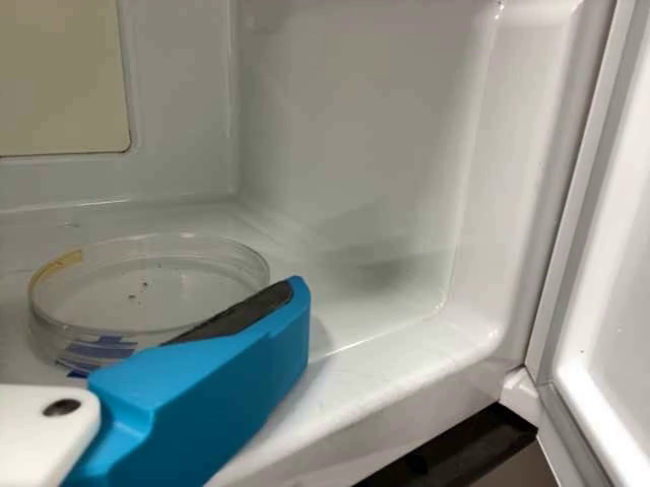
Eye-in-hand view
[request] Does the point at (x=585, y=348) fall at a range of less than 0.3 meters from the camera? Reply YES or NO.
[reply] YES.
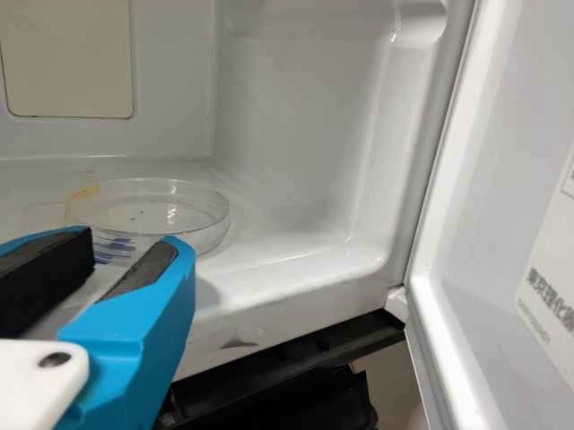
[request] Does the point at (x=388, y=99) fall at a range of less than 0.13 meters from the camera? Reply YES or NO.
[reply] NO.
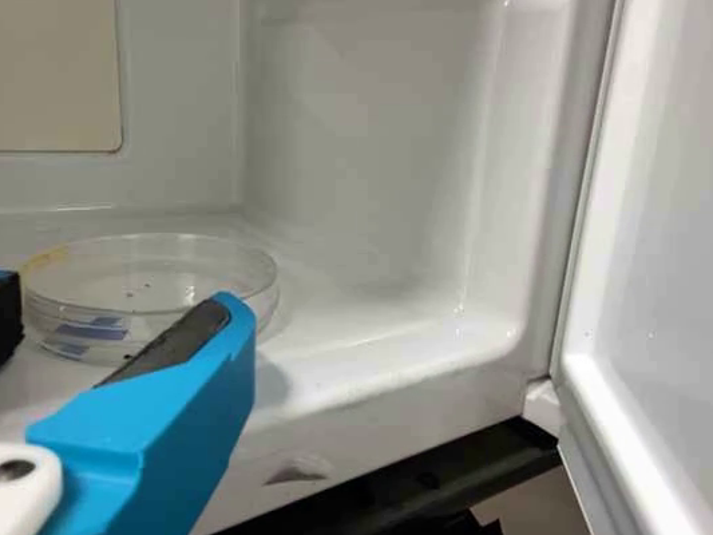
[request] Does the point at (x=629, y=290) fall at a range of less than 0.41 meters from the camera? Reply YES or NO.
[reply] YES.
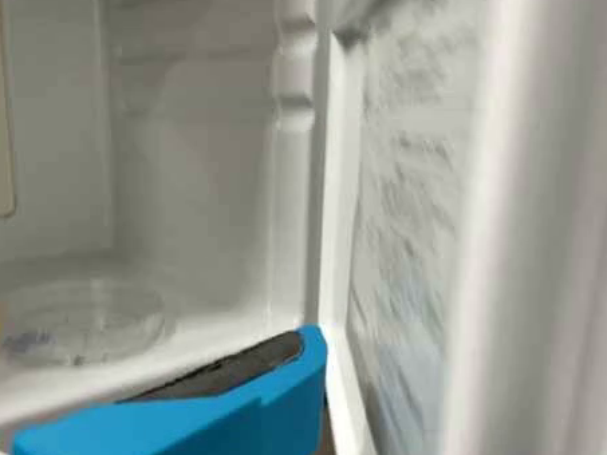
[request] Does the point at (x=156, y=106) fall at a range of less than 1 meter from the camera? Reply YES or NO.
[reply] YES.
